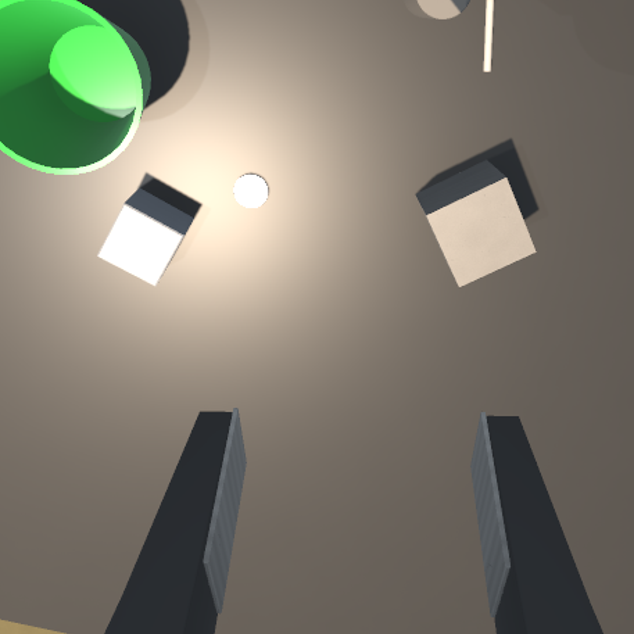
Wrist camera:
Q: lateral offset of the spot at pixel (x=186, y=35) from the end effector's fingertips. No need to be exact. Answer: 4 inches left
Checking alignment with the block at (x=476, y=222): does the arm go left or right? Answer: Right
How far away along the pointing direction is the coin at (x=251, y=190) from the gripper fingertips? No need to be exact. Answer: 12 inches
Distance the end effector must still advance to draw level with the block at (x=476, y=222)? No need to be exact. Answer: 10 inches
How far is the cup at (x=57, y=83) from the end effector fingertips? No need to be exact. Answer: 15 inches
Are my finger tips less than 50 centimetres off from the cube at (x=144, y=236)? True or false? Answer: True
